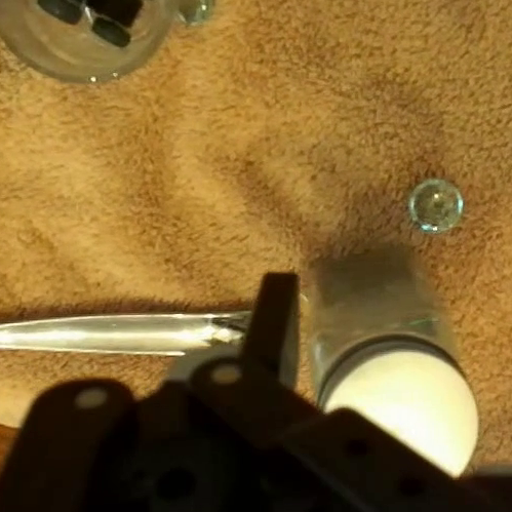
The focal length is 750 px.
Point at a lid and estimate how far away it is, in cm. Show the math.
Pixel: (402, 385)
Endpoints: (343, 361), (477, 430)
Size in the image = √((477 − 343)² + (430 − 361)²) = 151 px
Actual size ≈ 4.0 cm
Distance from the camera = focal length × actual size ÷ size in the image = 750 × 4.0 ÷ 151 = 19.9 cm
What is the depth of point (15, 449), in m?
0.097
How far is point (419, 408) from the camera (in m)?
0.193
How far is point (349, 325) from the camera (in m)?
0.215
